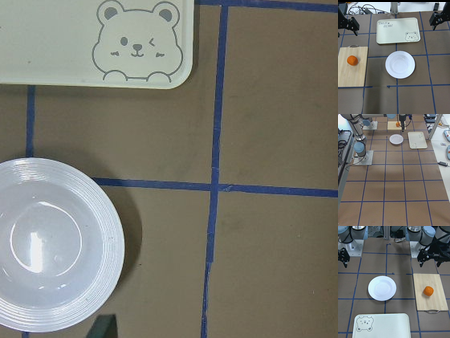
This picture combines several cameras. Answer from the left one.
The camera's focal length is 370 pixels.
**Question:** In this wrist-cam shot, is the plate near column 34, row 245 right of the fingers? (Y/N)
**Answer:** N

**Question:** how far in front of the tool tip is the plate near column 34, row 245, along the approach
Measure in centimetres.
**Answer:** approx. 33.2 centimetres

